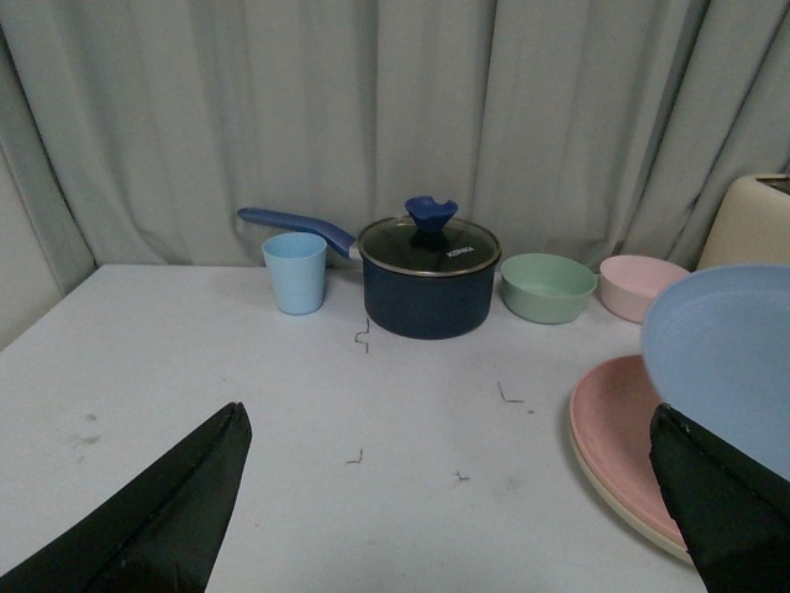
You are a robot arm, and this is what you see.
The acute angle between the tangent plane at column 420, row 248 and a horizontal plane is 8 deg.
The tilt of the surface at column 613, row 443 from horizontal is 9 deg.
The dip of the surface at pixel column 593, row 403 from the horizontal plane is 33 deg.
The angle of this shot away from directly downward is 61 deg.
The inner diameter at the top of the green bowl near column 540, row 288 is 11.2 cm.
